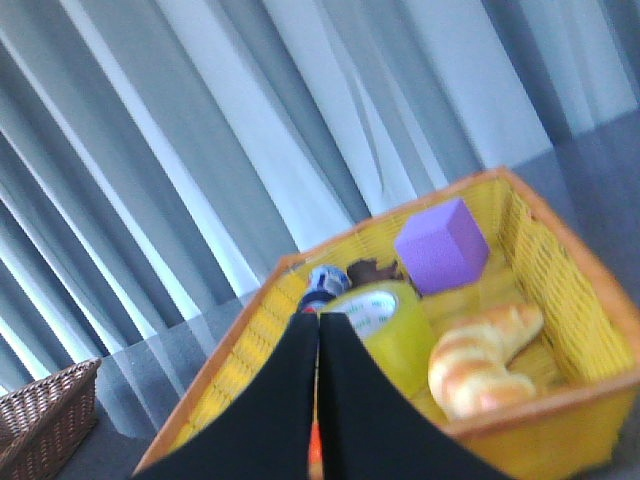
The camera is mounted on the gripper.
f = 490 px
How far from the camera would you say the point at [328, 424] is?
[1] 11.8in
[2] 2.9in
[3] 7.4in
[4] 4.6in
[2]

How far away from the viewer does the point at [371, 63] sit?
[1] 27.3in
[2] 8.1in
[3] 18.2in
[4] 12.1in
[1]

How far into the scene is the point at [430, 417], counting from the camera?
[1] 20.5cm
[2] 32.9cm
[2]

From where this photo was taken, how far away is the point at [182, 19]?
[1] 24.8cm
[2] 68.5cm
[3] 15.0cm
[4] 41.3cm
[2]

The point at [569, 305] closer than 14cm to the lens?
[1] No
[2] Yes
[1]

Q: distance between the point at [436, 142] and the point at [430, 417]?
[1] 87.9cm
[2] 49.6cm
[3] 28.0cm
[2]

